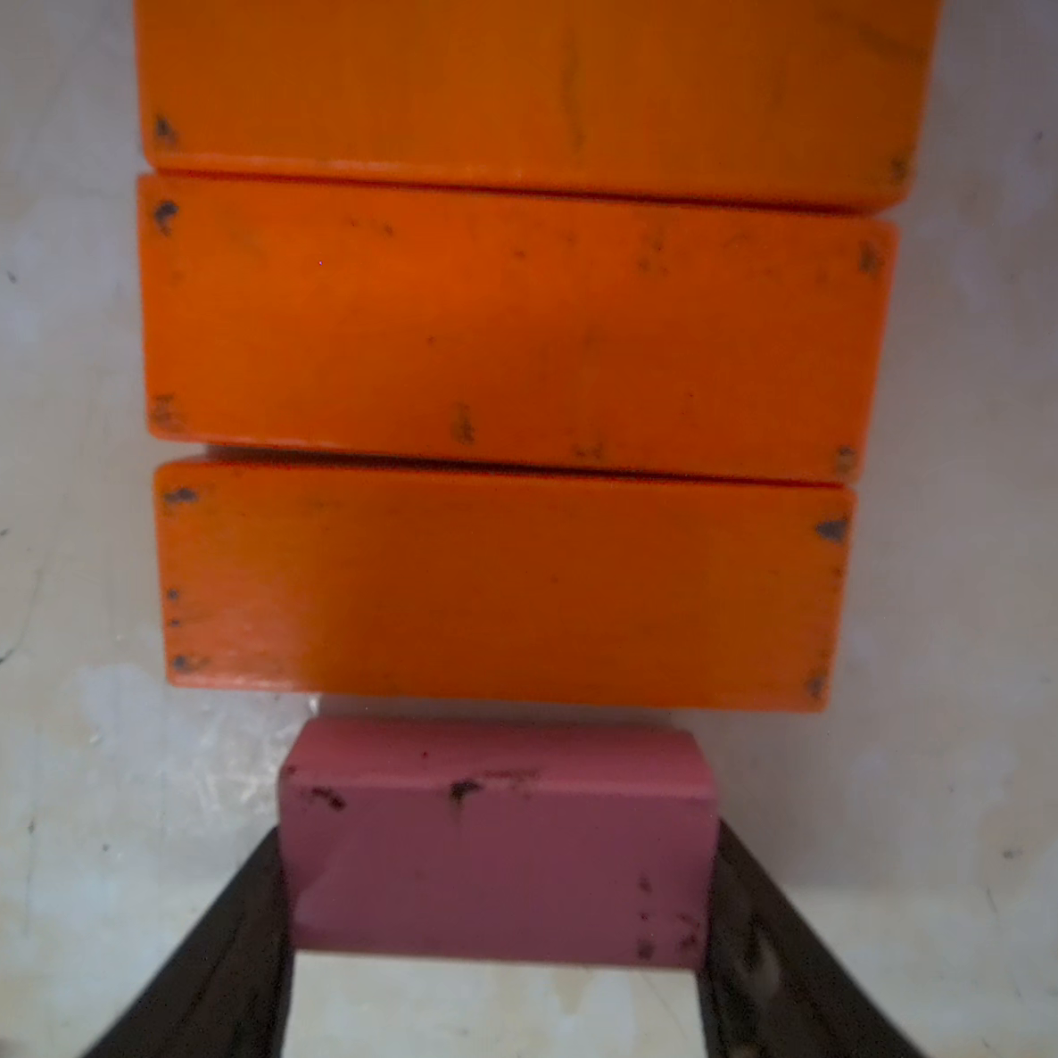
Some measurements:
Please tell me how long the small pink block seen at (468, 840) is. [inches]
Approximately 2.4 in.
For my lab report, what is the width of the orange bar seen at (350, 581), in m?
About 0.028 m.
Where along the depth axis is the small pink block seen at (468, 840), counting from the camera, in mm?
Its depth is about 83 mm.
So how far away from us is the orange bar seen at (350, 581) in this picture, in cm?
About 8.0 cm.
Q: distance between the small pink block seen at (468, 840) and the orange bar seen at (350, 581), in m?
My estimate is 0.037 m.
